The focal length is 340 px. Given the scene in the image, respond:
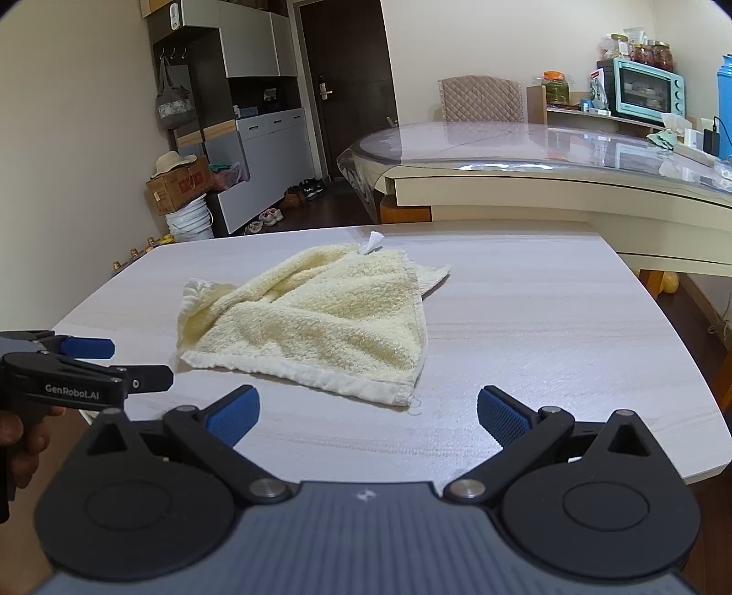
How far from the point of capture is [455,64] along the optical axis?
1.396 m

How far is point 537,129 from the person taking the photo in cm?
77.7

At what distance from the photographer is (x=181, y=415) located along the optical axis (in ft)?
0.256

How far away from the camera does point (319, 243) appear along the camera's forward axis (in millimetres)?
457

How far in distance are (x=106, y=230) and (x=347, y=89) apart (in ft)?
8.538

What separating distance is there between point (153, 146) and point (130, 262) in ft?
2.719

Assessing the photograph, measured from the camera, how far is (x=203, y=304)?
0.908 ft

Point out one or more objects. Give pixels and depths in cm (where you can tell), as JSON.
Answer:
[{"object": "pale yellow terry towel", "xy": [320, 324], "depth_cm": 25.6}, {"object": "small white loop tag", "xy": [373, 242]}]

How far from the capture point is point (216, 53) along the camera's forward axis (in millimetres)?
1788

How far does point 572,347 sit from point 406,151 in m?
0.400

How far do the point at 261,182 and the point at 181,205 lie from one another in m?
0.849

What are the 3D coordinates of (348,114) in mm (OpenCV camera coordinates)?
(-207, -1995, 3064)

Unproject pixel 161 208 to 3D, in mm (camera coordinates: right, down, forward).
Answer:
(-1317, -644, 1805)

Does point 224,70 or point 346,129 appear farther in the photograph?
point 346,129

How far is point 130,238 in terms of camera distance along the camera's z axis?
5.627 feet

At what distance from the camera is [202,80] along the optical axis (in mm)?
1919

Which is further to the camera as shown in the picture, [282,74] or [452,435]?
[282,74]

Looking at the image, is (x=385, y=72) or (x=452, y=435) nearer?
(x=452, y=435)
